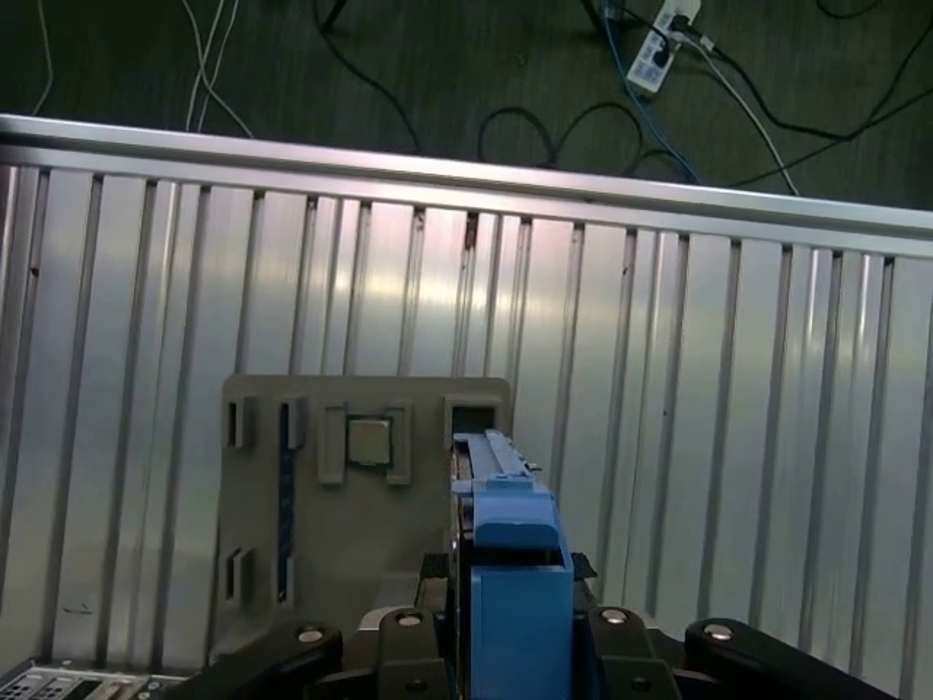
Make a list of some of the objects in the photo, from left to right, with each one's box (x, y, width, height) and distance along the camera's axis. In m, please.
1. black cable: [477, 101, 167, 71], 1.288 m
2. white power strip: [627, 0, 74, 95], 1.275 m

